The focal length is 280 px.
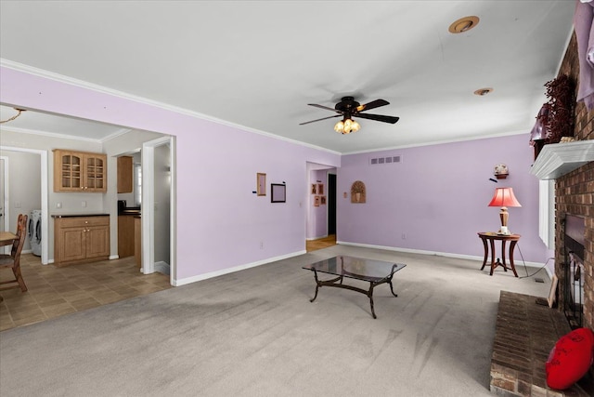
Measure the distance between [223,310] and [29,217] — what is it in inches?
222

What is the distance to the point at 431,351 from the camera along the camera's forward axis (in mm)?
2229

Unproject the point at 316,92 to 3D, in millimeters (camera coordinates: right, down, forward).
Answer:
(234, -1242, 3281)

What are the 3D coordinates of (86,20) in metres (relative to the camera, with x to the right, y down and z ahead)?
(-1.48, -1.25, 1.97)

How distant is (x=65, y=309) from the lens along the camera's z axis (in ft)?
10.1

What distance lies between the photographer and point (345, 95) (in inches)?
133

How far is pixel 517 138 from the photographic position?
5141mm

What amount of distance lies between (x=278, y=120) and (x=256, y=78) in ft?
5.08

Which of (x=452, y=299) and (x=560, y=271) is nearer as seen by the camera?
(x=560, y=271)

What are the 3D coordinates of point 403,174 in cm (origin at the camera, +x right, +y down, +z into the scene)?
(244, -55, 643)

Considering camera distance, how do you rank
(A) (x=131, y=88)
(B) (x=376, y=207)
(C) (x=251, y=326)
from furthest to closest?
(B) (x=376, y=207) → (A) (x=131, y=88) → (C) (x=251, y=326)

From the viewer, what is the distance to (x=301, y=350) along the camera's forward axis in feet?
7.41

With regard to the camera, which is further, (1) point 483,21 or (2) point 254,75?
(2) point 254,75

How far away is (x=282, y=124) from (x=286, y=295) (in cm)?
272

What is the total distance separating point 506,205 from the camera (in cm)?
438

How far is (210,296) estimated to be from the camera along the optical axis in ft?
11.5

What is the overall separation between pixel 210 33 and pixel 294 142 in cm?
387

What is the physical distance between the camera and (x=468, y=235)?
5609 millimetres

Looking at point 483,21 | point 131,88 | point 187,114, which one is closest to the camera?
point 483,21

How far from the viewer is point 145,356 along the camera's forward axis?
217 cm

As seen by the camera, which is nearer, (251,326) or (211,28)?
(211,28)

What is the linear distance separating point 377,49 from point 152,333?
3.17 m

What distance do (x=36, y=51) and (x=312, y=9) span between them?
236 cm
